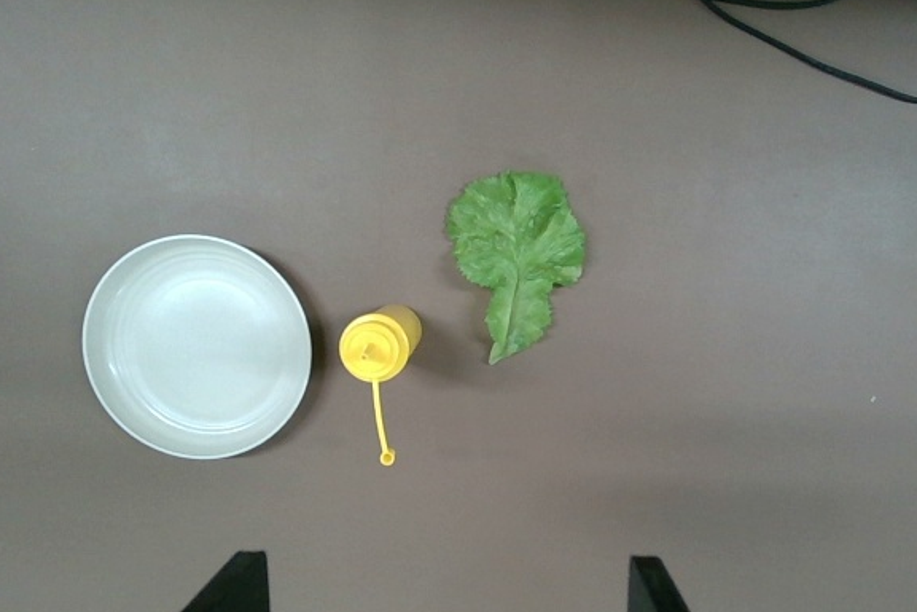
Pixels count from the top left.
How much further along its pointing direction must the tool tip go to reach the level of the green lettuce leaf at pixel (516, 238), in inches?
15.3 inches
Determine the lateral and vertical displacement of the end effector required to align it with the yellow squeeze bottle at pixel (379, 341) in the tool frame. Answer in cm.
left: 6.3 centimeters, up: 3.4 centimeters
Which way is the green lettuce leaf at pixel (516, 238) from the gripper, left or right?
right
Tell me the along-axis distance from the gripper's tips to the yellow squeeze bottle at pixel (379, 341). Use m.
0.252 meters
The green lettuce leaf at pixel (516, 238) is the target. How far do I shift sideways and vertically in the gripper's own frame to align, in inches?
right: 1.3 inches, up: 4.3 inches
